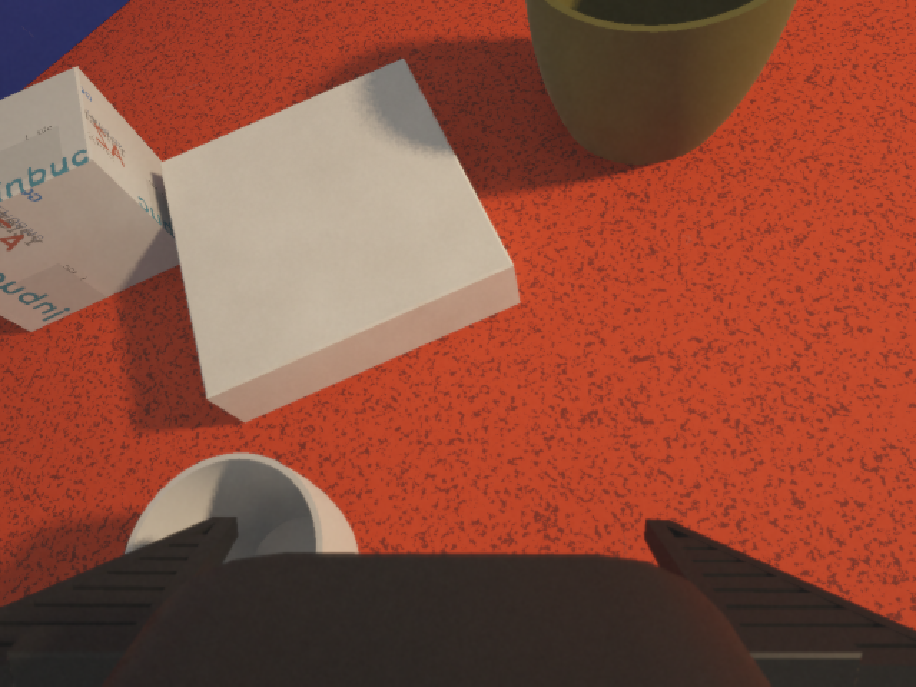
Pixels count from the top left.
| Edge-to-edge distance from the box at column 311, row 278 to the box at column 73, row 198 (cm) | 0.5 |
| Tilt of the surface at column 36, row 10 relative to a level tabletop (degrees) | 90 |
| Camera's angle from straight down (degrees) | 27 |
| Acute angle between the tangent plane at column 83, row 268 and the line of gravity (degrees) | 0 |
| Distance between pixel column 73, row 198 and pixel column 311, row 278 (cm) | 8.4 |
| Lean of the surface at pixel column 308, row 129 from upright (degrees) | 90 |
